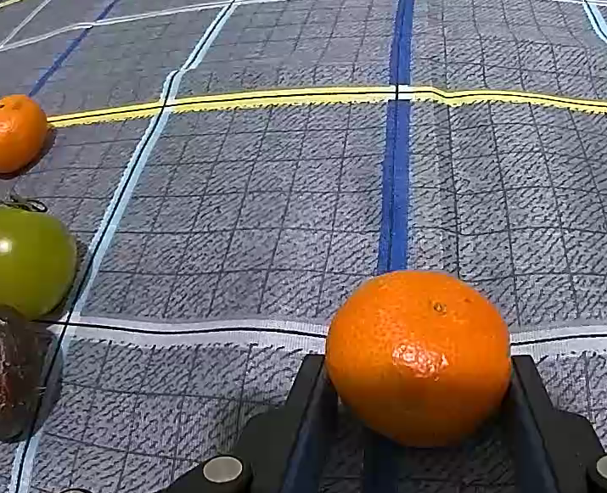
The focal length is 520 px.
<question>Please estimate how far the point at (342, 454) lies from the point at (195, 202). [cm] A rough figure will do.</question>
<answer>10cm</answer>
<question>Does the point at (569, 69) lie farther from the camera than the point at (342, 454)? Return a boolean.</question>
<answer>true</answer>
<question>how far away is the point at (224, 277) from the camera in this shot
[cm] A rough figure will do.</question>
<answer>16cm</answer>
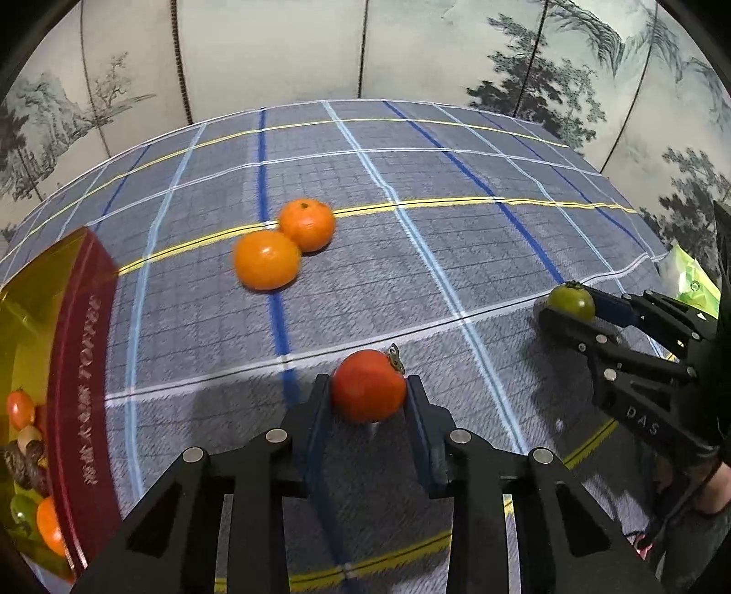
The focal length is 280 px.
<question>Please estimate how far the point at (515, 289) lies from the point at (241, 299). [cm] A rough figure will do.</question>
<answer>18cm</answer>
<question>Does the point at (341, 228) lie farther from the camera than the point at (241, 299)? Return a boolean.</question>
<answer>true</answer>
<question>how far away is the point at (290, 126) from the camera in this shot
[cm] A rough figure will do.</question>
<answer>31cm</answer>
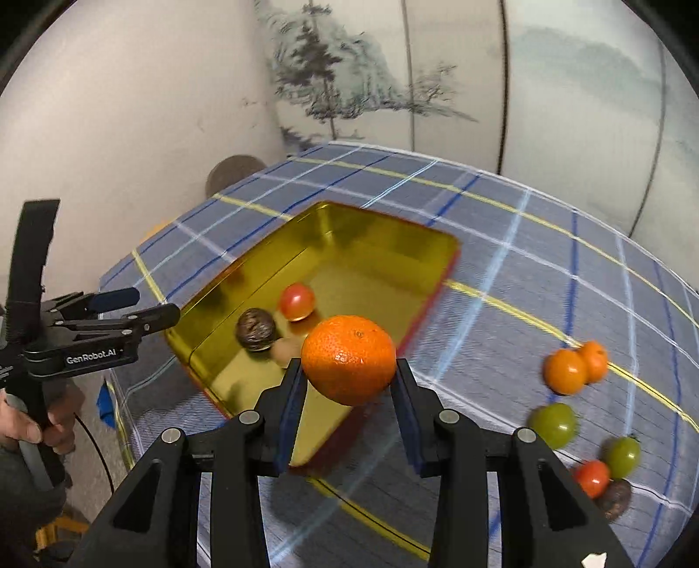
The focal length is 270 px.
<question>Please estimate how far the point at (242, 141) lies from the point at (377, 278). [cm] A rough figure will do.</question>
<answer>168cm</answer>
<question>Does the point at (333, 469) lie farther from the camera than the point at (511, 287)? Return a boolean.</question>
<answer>false</answer>
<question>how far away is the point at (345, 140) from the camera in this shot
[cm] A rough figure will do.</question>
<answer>127cm</answer>
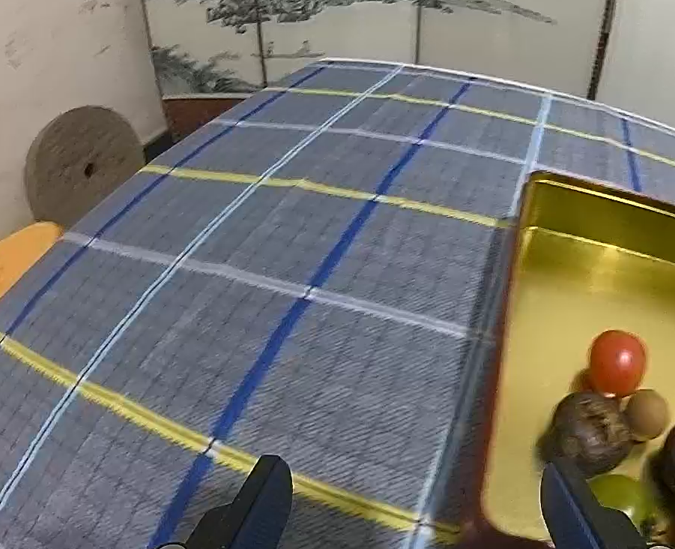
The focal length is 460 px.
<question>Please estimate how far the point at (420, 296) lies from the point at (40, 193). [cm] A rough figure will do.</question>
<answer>142cm</answer>
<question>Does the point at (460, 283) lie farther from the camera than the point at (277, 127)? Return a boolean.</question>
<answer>false</answer>
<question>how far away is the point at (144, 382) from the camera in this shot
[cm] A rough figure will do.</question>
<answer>23cm</answer>
